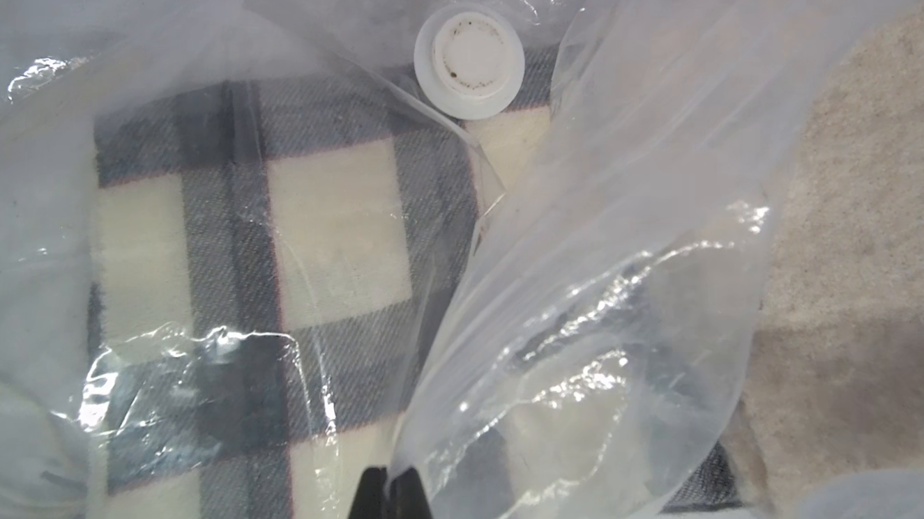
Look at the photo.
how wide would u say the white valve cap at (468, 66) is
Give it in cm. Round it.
6 cm.
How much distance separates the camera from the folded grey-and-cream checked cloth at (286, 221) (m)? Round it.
0.25 m.
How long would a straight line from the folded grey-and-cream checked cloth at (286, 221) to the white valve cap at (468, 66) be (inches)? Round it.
5 in.
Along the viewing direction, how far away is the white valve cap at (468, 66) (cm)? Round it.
25 cm.
